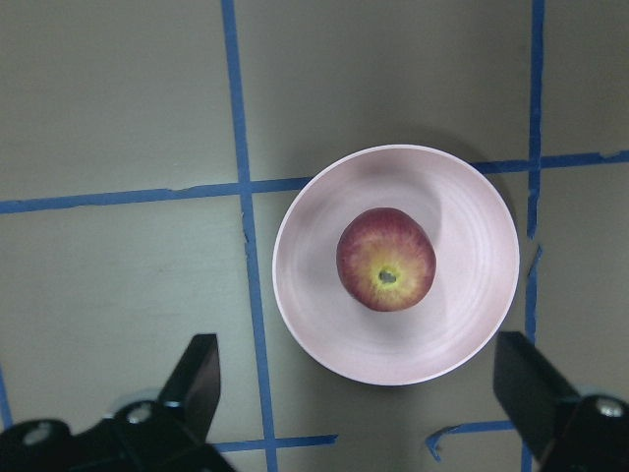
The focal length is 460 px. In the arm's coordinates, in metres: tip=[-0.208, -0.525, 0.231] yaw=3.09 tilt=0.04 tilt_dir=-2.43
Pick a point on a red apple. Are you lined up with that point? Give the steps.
Red apple: at (385, 253)
Going straight down, the gripper lands at: (335, 231)
Offset right in the picture ≈ 0.033 m
Offset up in the picture ≈ -0.004 m
Picture right, in the arm's axes = (cos(yaw), sin(yaw)) = (cos(3.09), sin(3.09)) = (-0.999, 0.052)
Picture up, in the arm's axes = (-sin(yaw), cos(yaw)) = (-0.052, -0.999)
Move = offset right * picture right + offset up * picture up = 0.033 * (-0.999, 0.052) + (-0.004) * (-0.052, -0.999) = (-0.033, 0.006) m
Target = tip + move = (-0.208, -0.525) + (-0.033, 0.006) = (-0.241, -0.519) m
Length of the move = sqrt((-0.033)^2 + 0.006^2) = 0.034 m
Lined up (within 0.02 m)? 0.034 >= 0.02, so no
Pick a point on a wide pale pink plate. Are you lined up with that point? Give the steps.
Wide pale pink plate: at (414, 344)
Going straight down, the gripper lands at: (335, 231)
Offset right in the picture ≈ 0.068 m
Offset up in the picture ≈ -0.101 m
Picture right, in the arm's axes = (cos(yaw), sin(yaw)) = (cos(3.09), sin(3.09)) = (-0.999, 0.052)
Picture up, in the arm's axes = (-sin(yaw), cos(yaw)) = (-0.052, -0.999)
Move = offset right * picture right + offset up * picture up = 0.068 * (-0.999, 0.052) + (-0.101) * (-0.052, -0.999) = (-0.063, 0.104) m
Target = tip + move = (-0.208, -0.525) + (-0.063, 0.104) = (-0.271, -0.421) m
Length of the move = sqrt((-0.063)^2 + 0.104^2) = 0.122 m
Lined up (within 0.02 m)? 0.122 >= 0.02, so no
